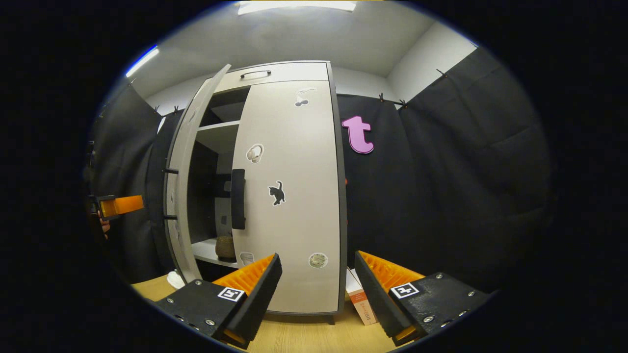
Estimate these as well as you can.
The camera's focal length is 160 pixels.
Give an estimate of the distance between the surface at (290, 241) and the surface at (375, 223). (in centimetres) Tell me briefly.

58.6 cm

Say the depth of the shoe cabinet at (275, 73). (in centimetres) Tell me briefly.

Maybe 40.9 cm.

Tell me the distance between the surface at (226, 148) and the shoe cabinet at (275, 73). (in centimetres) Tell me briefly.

Close to 40.6 cm.

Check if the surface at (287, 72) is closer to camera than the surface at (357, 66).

yes

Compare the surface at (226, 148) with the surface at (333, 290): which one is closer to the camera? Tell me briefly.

The surface at (333, 290).

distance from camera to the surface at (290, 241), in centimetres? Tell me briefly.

I'd estimate 32.3 cm.

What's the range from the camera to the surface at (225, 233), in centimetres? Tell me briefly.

It's about 59.6 cm away.

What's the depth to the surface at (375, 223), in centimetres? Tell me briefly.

Roughly 76.0 cm.

